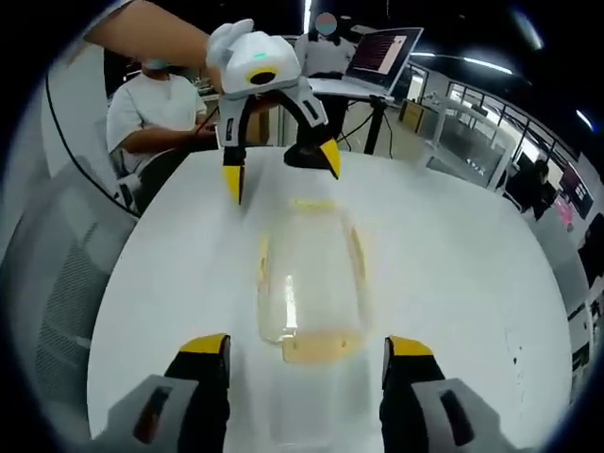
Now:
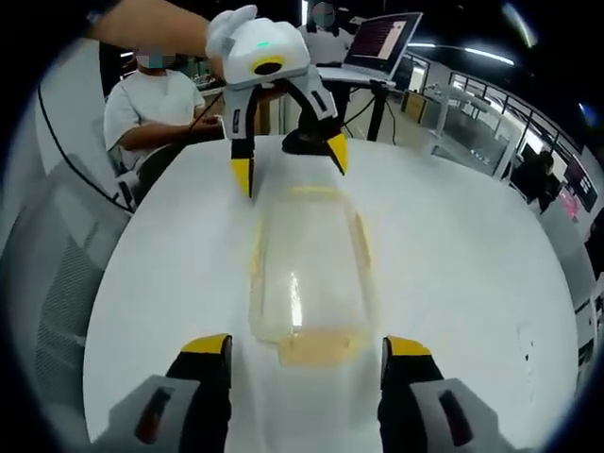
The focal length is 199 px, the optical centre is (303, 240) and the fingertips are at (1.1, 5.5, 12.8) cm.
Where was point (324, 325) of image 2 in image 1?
[322, 327]
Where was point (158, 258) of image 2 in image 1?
[164, 262]
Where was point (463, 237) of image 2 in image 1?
[455, 247]
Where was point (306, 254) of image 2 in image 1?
[304, 261]
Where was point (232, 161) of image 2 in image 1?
[224, 168]
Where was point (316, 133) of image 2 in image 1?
[313, 145]
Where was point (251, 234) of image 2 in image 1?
[250, 241]
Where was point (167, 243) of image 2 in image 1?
[173, 248]
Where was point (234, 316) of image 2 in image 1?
[236, 318]
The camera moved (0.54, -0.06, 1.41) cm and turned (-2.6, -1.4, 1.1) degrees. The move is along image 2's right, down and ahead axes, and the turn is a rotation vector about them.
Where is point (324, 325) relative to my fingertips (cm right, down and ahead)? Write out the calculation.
Same point in image 1: (322, 327)
Lens distortion: small
With the camera's turn undone = (322, 327) rotated by (2.6, 1.4, -1.1) degrees = (328, 316)
Shift in y = 316 - 325 = -9 px, too small to triangulate
Estimated depth ≈ 15.8 cm
Right of the camera ≈ 1.7 cm
Down from the camera ≈ 7.2 cm
Offset = (right, down, depth) - fingertips = (1.7, 7.2, 15.8) - (1.1, 5.5, 12.8) = (0.6, 1.7, 3.0) cm
Between the fingers? no
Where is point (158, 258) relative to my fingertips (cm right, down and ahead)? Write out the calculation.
Same point in image 1: (164, 262)
Lens distortion: too large to triangulate
Estimated depth ≈ 18.9 cm
Right of the camera ≈ -17.3 cm
Down from the camera ≈ 2.0 cm
Offset = (right, down, depth) - fingertips = (-17.3, 2.0, 18.9) - (1.1, 5.5, 12.8) = (-18.4, -3.5, 6.1) cm
Between the fingers? no
